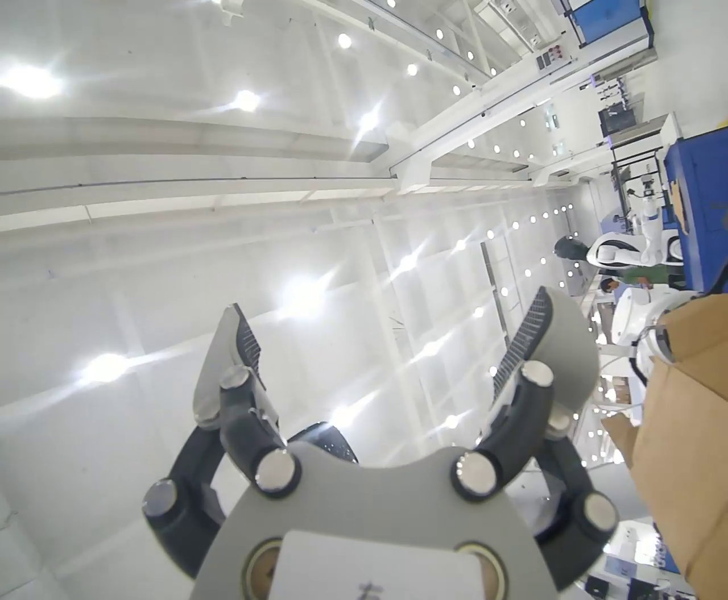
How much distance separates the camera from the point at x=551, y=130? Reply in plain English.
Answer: 6.65 metres.
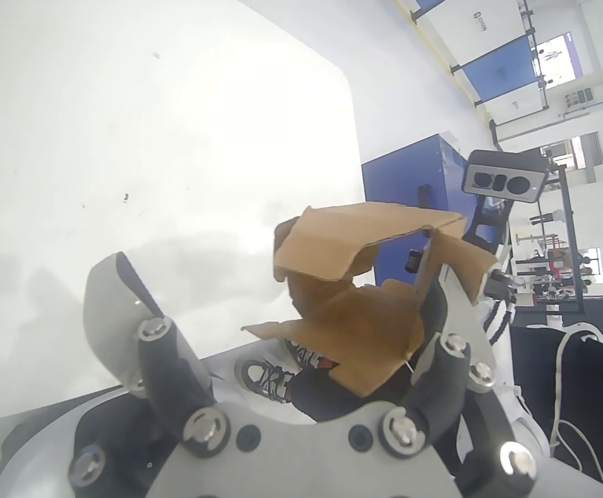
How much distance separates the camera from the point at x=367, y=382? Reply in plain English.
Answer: 0.12 metres.
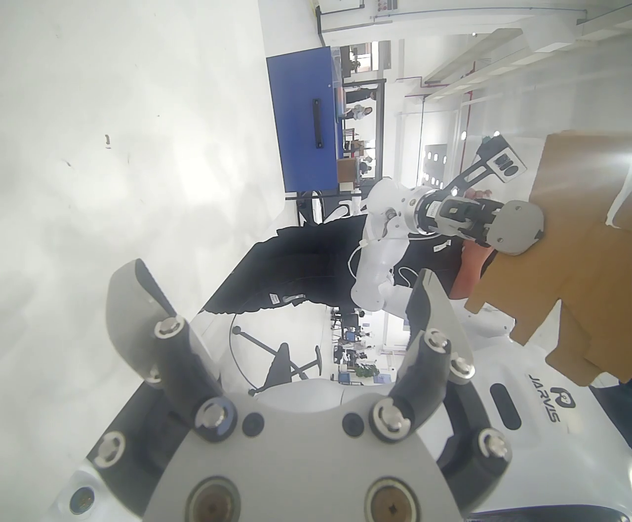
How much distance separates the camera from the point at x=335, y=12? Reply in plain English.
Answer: 4.53 metres.
